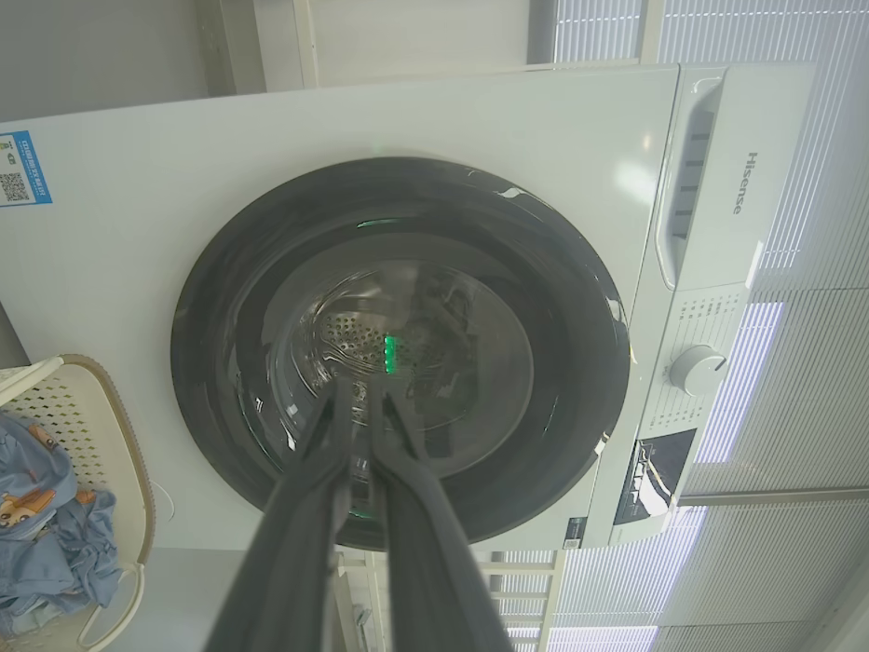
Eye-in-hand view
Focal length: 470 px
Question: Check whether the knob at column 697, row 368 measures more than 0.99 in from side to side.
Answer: yes

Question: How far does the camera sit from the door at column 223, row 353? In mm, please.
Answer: 466

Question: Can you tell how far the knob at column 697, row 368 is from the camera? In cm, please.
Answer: 45.4

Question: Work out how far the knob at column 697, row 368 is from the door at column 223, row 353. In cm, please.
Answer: 47.3

